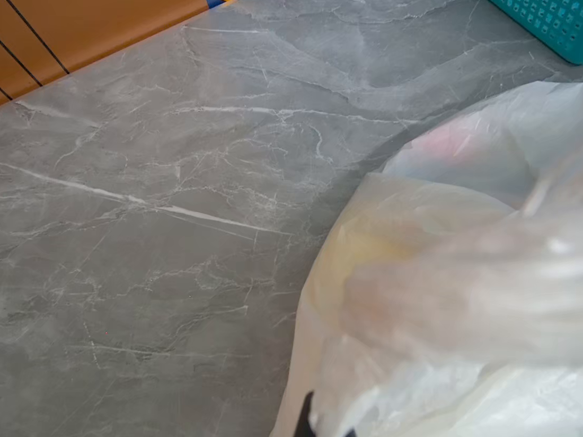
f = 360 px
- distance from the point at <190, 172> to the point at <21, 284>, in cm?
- 17.0 cm
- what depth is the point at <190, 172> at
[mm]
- 369 mm
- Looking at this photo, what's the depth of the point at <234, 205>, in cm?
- 34.5 cm
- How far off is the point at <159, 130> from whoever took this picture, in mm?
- 400 mm
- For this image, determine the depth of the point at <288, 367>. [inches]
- 10.9 in
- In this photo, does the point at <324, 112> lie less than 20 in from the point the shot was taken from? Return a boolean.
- true
